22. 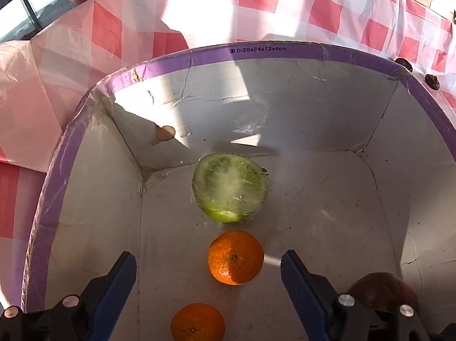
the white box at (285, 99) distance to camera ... 17 cm
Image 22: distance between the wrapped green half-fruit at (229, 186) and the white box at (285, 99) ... 8 cm
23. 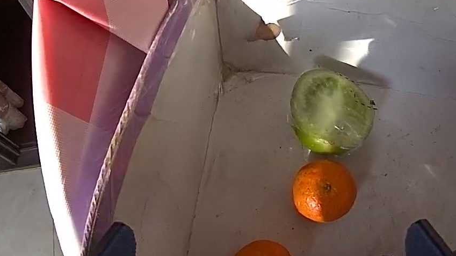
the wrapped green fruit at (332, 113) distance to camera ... 22 cm
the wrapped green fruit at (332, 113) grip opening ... 6 cm
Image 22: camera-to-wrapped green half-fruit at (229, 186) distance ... 18 cm
